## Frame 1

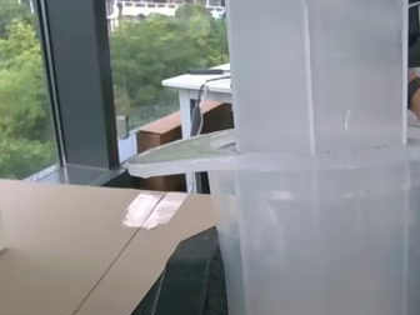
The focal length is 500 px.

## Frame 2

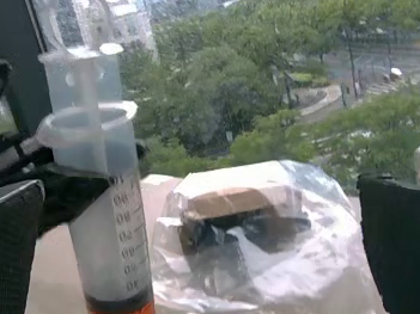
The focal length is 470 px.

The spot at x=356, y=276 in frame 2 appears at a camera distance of 0.436 meters.
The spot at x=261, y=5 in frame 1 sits 0.074 meters from the camera.
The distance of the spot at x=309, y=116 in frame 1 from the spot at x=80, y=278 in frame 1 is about 0.379 meters.
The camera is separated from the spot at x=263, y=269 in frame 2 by 0.470 meters.
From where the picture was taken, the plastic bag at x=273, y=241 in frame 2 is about 0.497 meters away.
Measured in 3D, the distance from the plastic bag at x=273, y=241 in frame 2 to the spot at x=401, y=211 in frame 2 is 0.417 meters.
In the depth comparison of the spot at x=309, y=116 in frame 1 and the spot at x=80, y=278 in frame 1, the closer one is the spot at x=309, y=116 in frame 1.
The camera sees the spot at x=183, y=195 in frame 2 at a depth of 0.557 meters.
